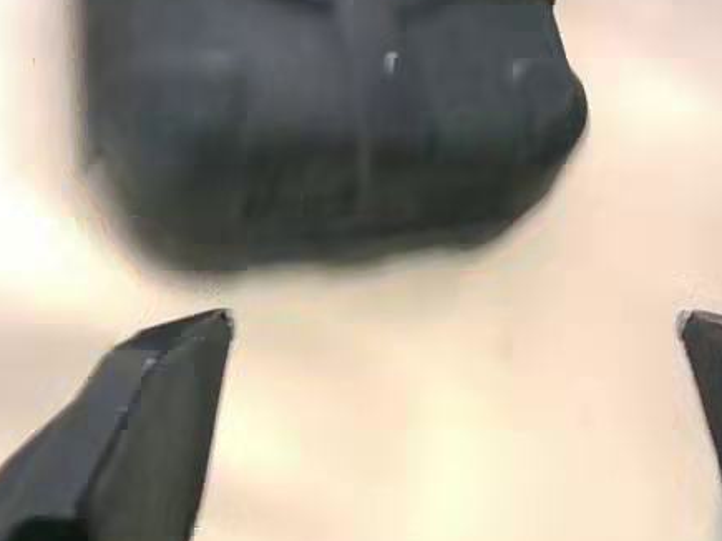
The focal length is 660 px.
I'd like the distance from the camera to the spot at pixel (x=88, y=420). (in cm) 6.7
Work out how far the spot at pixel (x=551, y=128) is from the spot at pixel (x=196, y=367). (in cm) 13.3
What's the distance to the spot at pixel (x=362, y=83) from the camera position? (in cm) 16.4
